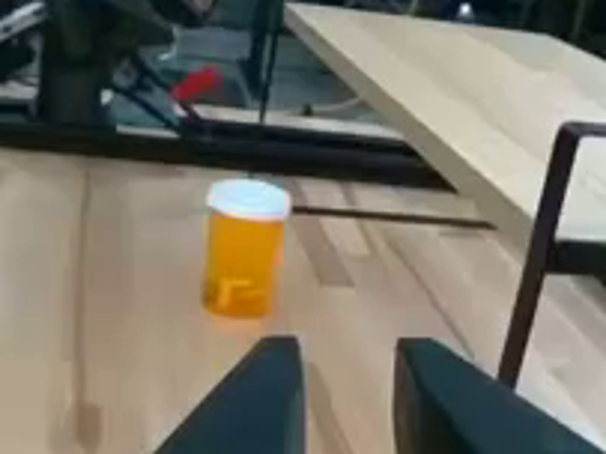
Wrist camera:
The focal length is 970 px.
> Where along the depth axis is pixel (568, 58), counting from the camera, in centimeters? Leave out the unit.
60
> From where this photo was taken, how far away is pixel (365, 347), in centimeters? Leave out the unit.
53
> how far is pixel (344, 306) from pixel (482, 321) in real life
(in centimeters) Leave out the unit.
8
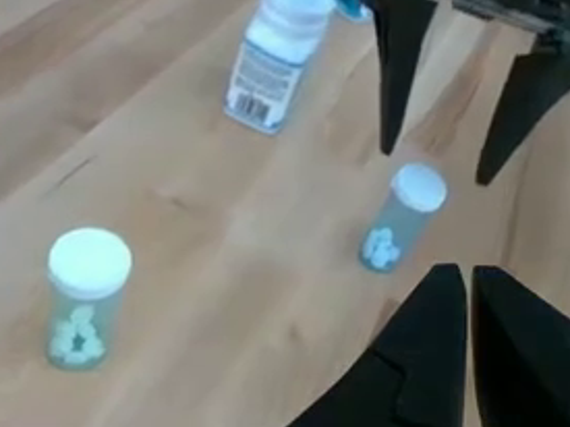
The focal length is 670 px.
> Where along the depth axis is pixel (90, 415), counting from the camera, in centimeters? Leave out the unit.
28
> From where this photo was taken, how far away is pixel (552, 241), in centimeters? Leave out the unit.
42
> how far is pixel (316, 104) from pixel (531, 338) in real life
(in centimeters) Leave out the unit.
38
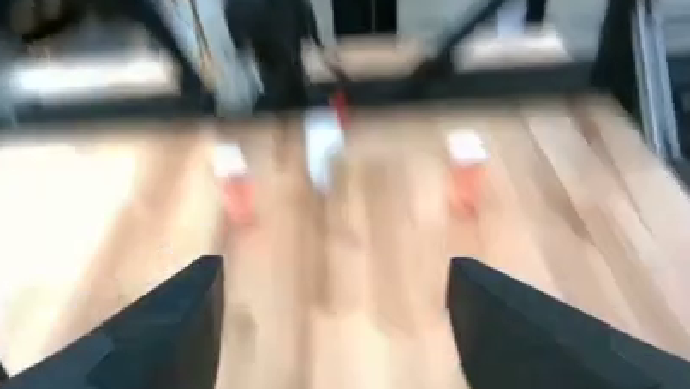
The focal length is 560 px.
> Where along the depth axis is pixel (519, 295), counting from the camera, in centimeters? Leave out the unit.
9
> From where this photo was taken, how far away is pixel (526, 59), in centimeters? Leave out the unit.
67
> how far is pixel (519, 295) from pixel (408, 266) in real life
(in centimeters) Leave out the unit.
35
